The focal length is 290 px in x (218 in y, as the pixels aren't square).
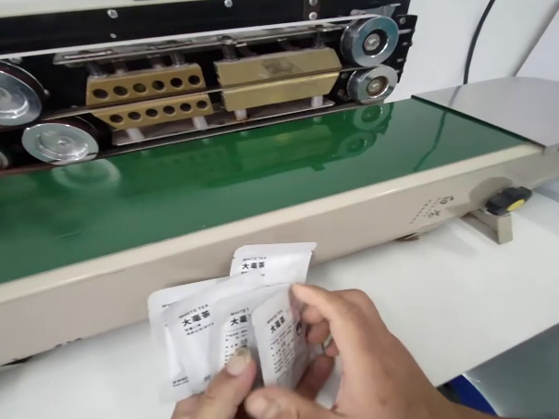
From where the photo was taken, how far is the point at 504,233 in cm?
28.7

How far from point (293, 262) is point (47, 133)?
235mm

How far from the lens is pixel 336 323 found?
0.18 m

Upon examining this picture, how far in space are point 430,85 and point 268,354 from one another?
67.3 cm

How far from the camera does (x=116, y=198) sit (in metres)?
0.30

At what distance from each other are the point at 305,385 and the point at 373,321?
0.09 metres

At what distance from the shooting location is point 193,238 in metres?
0.17

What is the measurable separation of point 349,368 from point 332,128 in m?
0.29

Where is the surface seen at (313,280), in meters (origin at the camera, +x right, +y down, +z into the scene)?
(0.034, 0.093, 0.292)

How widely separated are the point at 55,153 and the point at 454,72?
69.2cm

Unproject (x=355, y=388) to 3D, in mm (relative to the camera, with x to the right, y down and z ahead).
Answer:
(41, 128, 158)

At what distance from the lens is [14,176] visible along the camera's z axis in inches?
9.93

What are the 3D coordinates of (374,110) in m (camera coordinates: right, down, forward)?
(0.106, -0.146, 0.328)

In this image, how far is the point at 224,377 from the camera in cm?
16.6

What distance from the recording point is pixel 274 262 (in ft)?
0.66

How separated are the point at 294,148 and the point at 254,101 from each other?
0.09 m

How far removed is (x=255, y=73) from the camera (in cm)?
24.9

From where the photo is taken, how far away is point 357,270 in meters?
0.30
